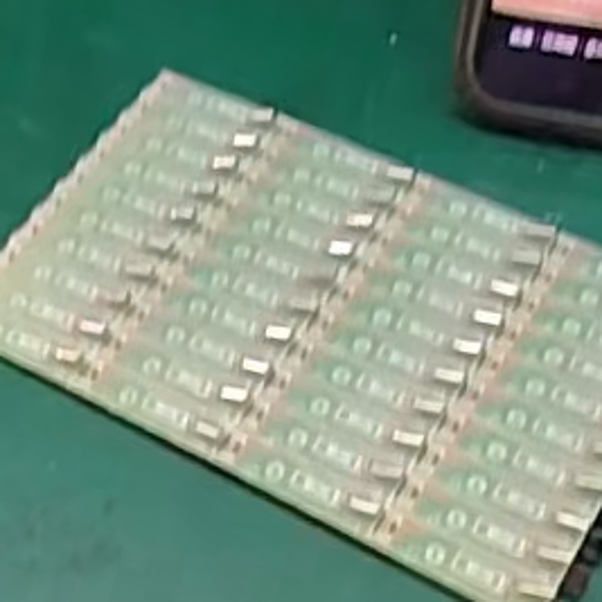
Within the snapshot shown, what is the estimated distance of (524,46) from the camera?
269 mm

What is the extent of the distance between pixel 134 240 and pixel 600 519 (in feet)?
0.349

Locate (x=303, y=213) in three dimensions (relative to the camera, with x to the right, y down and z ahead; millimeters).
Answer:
(0, -18, 260)

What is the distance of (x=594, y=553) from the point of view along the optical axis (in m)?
0.218

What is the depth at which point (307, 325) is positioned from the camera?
9.55 inches

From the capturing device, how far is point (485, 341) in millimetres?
240

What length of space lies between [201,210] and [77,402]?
0.165ft

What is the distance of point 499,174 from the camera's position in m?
0.274

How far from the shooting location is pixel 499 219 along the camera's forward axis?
0.852 ft

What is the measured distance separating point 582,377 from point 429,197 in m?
0.051

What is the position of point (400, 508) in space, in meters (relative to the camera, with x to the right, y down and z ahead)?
(0.017, 0.036, 0.219)

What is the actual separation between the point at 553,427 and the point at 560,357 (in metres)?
0.016

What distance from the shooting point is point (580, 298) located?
0.811 ft

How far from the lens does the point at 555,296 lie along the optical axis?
0.247 meters

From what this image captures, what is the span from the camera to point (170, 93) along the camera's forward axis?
0.282 metres

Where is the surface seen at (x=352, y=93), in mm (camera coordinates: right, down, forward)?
(11, -45, 287)

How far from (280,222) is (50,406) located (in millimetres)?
61

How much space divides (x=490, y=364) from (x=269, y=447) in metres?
0.045
